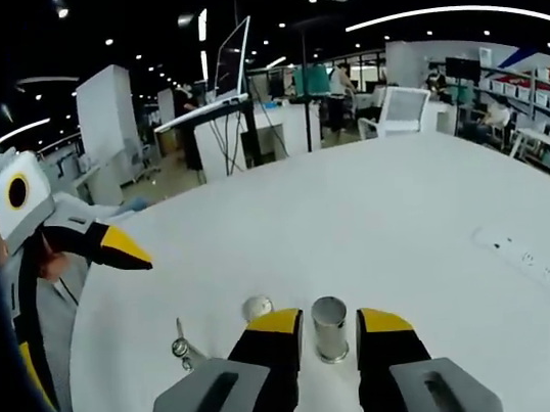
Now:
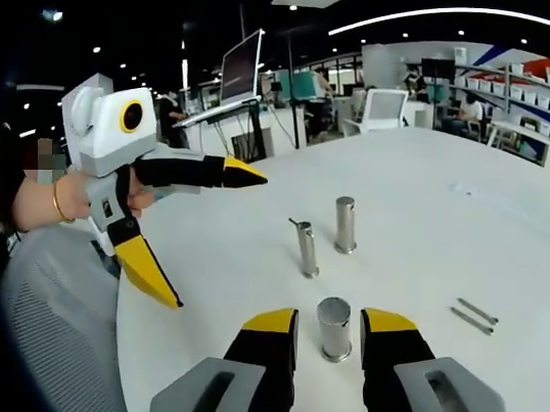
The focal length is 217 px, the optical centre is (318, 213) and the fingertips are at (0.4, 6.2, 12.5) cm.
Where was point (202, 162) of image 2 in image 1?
[84, 234]
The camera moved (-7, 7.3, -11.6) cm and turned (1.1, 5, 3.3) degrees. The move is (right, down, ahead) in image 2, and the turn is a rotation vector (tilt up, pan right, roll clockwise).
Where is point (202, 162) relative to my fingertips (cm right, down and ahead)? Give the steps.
Match in image 1: (84, 234)
Lens distortion: too large to triangulate
Depth ≈ 18.7 cm
Right of the camera ≈ -11.3 cm
Down from the camera ≈ -5.0 cm
Offset = (right, down, depth) − fingertips = (-11.3, -5.0, 18.7) − (0.4, 6.2, 12.5) = (-11.7, -11.2, 6.2) cm
If I closed now, would that point be between the fingertips? no
